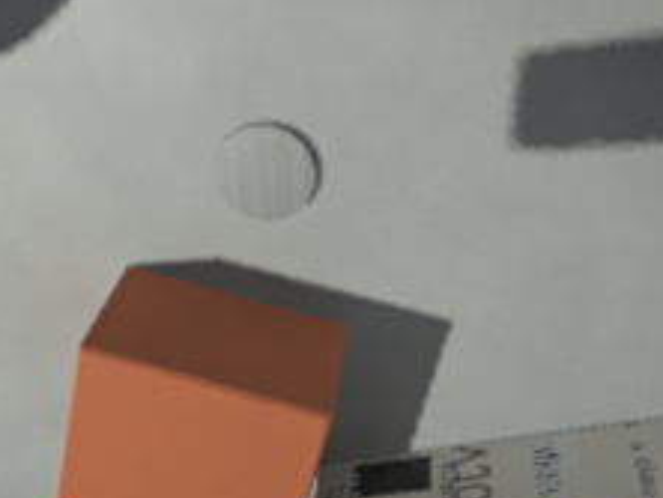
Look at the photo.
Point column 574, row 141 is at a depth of 19 cm.
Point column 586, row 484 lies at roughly 20 cm from the camera.
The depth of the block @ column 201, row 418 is 19 cm.
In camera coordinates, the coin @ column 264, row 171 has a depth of 20 cm.
